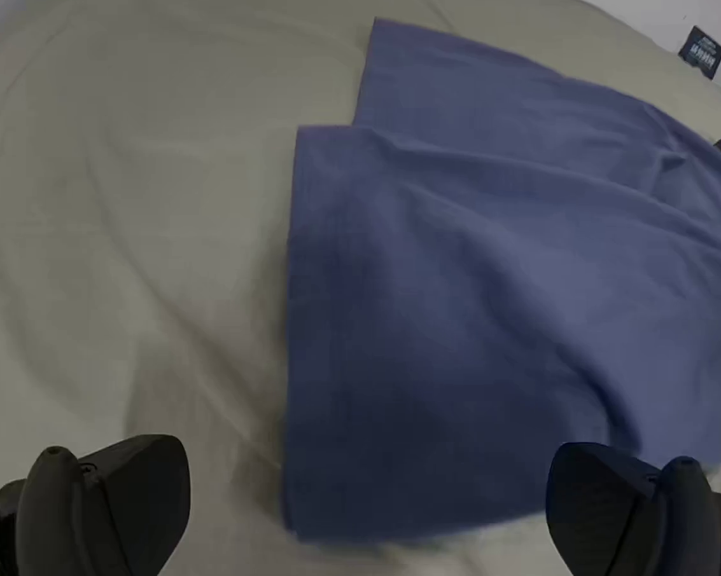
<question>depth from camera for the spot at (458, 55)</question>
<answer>About 25.2 cm.</answer>
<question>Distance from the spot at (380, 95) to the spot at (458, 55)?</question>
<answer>About 10.6 cm.</answer>
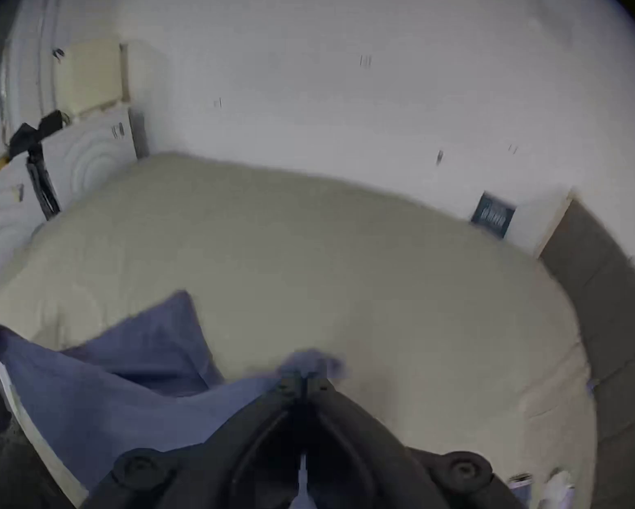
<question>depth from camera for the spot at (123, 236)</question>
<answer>About 48.2 cm.</answer>
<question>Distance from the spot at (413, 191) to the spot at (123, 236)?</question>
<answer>About 100.8 cm.</answer>
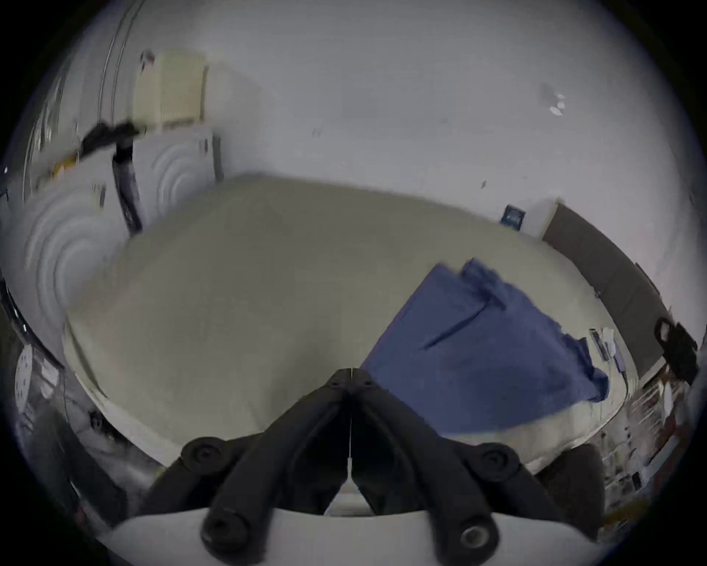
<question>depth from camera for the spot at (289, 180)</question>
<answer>About 95.3 cm.</answer>
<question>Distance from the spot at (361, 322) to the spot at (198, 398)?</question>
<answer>About 26.2 cm.</answer>
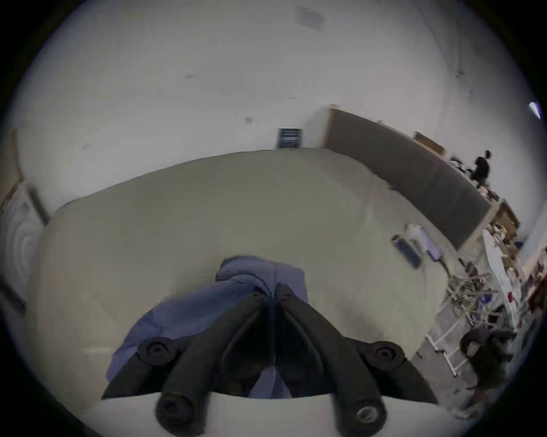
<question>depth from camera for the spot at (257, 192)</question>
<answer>About 57.9 cm.</answer>
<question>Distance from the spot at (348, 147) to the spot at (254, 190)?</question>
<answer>About 71.6 cm.</answer>
